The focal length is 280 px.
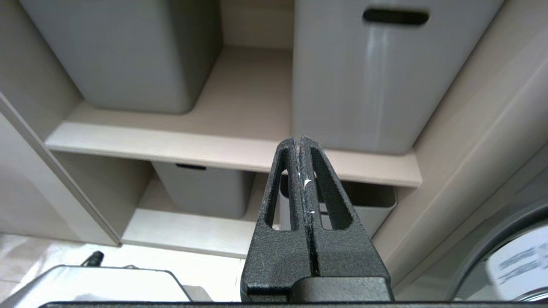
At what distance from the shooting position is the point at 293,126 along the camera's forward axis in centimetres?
48.8

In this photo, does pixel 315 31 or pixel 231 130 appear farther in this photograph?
pixel 231 130

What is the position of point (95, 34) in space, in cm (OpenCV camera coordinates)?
(-28.3, -19.2, 43.7)

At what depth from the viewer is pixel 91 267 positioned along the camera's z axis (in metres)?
0.548

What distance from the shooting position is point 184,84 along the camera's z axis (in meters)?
0.530

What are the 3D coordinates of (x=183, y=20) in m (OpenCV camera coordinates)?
(-0.160, -0.237, 0.486)

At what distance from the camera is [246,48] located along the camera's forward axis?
75.1cm

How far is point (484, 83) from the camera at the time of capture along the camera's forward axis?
0.335 m

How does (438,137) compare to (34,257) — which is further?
(34,257)

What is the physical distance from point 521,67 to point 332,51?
20.0 cm

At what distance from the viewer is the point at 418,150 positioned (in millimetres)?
489

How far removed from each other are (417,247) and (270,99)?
43.1cm

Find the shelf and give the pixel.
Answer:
[222, 149]

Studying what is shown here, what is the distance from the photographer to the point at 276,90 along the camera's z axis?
0.635 m

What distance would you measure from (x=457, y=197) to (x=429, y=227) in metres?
0.098

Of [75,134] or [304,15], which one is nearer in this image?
[304,15]

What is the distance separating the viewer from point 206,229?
0.837 metres

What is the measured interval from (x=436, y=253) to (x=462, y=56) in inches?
15.01
